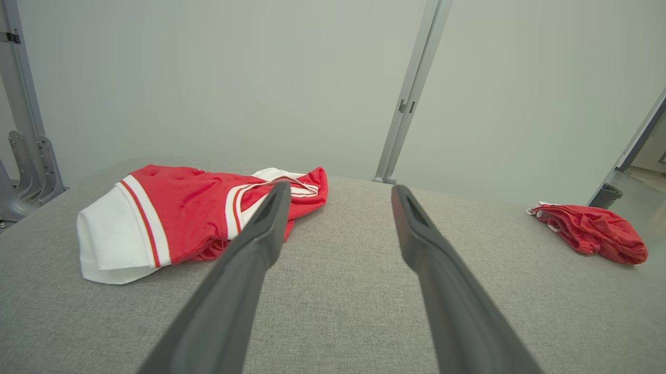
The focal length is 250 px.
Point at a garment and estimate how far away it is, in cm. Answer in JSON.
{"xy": [165, 221], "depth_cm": 23.5}
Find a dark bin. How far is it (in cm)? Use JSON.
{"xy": [609, 194], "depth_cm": 102.8}
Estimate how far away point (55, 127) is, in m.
0.64
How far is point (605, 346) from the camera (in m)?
0.25
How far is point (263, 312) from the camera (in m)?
0.22
